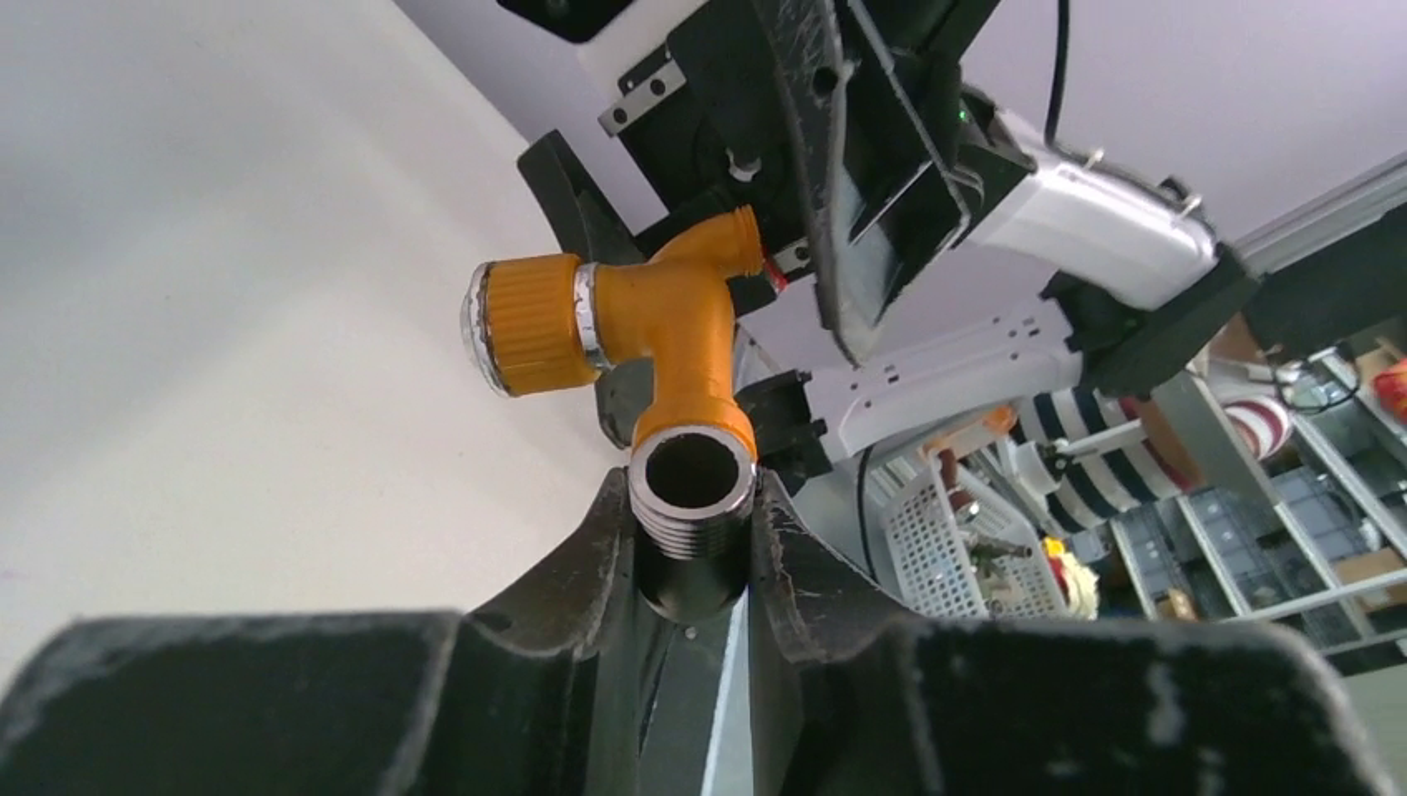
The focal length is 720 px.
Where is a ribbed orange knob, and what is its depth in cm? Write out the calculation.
Position in the image: (530, 315)
Edge pixels: (527, 258), (547, 389)
Apparent span = √((547 - 527)² + (389 - 258)²) = 133 px
Physical span ≈ 3.6 cm
Distance from the camera = focal length · physical span / apparent span = 720 · 3.6 / 133 = 19.5 cm
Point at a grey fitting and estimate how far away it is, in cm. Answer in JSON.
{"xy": [691, 465], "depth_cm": 14.5}
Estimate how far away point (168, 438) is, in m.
0.347
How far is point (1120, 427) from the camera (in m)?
1.445
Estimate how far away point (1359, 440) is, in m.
3.626
